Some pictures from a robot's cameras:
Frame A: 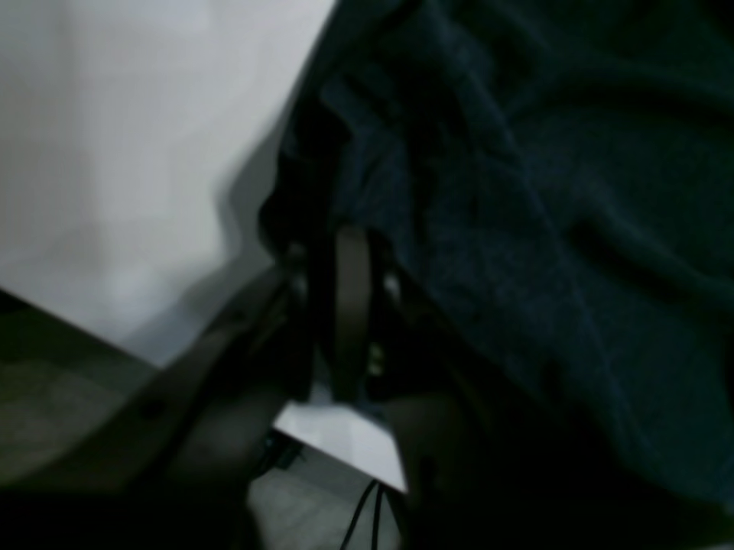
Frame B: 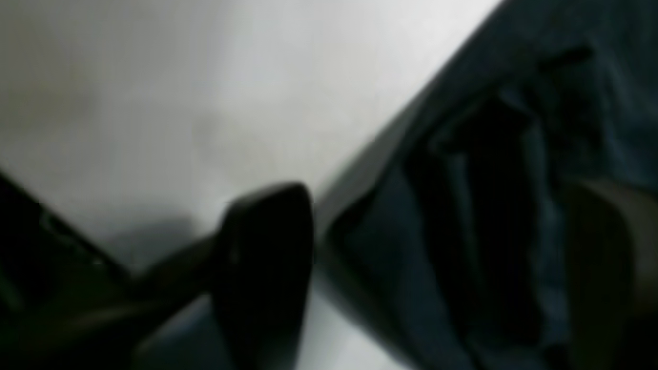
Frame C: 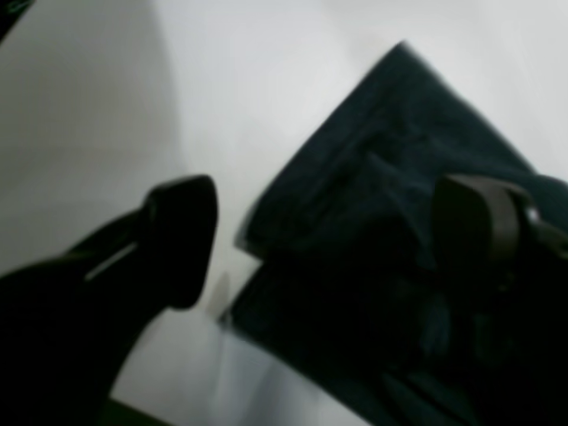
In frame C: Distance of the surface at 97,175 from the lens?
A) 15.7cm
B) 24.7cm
A)
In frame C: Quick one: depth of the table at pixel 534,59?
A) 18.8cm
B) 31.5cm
A)
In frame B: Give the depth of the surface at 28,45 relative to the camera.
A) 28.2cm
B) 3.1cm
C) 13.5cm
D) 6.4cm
C)
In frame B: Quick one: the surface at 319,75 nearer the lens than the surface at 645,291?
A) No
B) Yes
A)
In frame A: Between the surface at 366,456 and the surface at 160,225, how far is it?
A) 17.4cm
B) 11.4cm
B)
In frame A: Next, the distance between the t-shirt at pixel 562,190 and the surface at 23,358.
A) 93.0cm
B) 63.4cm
A)
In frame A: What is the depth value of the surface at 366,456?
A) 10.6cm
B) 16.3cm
B)
